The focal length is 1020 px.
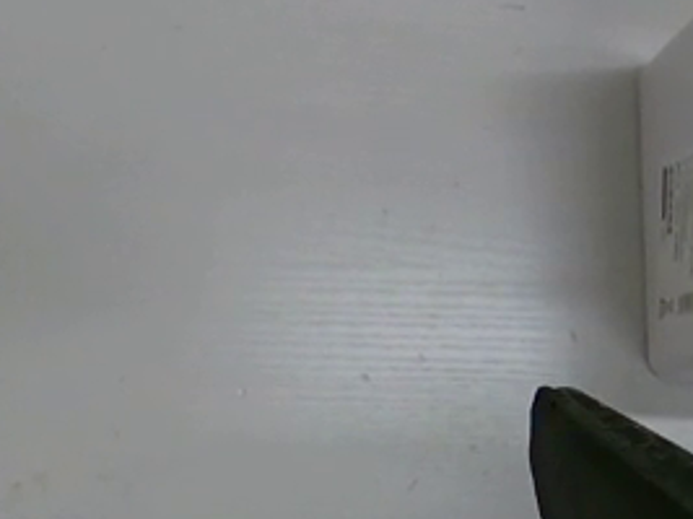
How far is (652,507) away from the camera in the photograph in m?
0.106

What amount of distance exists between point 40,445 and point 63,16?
173 millimetres

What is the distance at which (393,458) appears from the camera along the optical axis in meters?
0.394

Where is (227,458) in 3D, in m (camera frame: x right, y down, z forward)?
(-0.045, 0.075, 0.380)

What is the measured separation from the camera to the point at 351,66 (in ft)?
1.418

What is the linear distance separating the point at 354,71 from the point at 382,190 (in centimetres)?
5.3

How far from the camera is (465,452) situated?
0.401 m

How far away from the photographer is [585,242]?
43.5 centimetres

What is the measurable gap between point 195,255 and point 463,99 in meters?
0.134

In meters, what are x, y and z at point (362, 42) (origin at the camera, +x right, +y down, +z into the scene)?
(0.006, -0.091, 0.436)

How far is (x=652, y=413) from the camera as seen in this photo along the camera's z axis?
42.2cm

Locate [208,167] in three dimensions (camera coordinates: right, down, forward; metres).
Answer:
(-0.056, -0.037, 0.407)

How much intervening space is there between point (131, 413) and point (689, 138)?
242mm

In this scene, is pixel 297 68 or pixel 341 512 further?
pixel 297 68

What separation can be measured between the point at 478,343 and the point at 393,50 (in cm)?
12.9

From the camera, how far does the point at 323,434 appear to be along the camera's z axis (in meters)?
0.390

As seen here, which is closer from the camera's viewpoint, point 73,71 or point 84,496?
point 84,496

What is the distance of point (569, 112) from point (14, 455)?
0.270 metres

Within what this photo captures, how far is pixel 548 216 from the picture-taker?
43.4 cm

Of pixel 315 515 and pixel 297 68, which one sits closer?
pixel 315 515

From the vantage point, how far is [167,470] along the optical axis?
1.226 feet
